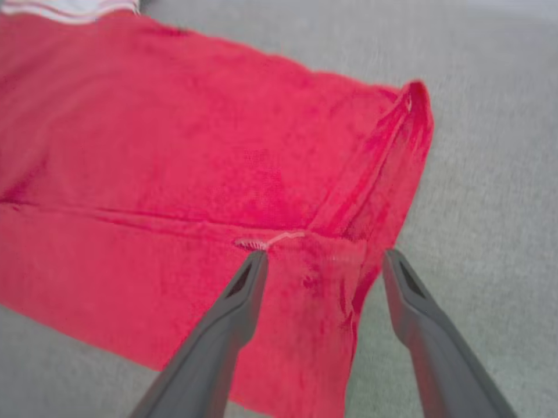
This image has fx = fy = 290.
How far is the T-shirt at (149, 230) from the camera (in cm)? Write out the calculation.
True size ≈ 24.3 cm
Edge pixels: (115, 352), (205, 35)
Size in the image = sqrt((205 - 115)^2 + (352 - 35)^2) = 330 px
Depth = focal length * true size / size in the image = 290 * 24.3 / 330 = 21.4 cm
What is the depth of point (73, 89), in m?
0.23
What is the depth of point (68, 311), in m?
0.18
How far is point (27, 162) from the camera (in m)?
0.21
